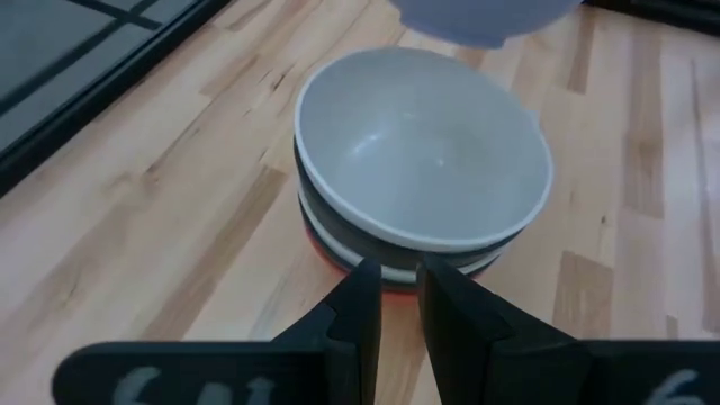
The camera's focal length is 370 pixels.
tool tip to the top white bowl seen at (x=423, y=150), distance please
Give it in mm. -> 161 mm from the fingertips.
